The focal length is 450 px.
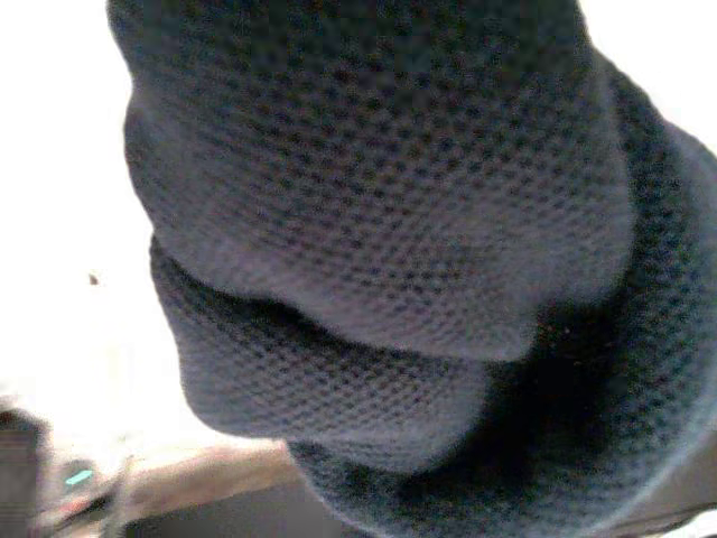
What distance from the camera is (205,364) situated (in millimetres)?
60

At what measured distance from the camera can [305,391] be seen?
0.187 feet

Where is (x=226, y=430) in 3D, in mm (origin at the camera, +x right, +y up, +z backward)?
(-19, -22, -64)

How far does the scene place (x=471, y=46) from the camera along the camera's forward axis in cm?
5.8

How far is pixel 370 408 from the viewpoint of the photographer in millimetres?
58

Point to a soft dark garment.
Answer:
[370,280]

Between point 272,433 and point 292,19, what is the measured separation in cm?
5.4

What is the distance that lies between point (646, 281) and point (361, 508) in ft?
0.176

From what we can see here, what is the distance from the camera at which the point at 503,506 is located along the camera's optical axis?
0.200ft

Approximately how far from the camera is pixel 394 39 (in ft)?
0.186

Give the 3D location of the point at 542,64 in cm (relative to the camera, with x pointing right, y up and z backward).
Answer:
(2.5, 2.9, -6.0)

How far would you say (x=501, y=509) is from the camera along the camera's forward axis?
6.1 cm

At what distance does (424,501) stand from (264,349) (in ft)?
0.113

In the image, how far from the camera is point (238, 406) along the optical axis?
0.060 metres
